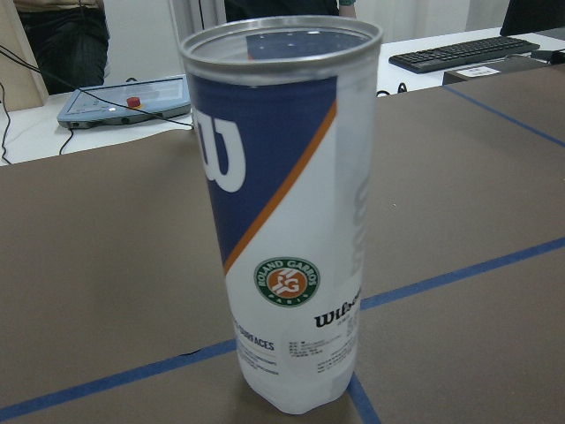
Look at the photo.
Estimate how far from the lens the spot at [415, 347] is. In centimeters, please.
around 28.7 cm

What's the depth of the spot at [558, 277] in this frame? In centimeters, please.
around 33.2 cm

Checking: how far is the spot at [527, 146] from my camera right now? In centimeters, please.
around 51.5 cm

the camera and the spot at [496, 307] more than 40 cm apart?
no

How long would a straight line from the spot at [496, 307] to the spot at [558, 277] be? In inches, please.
around 2.7 in

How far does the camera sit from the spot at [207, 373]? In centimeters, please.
around 28.1 cm

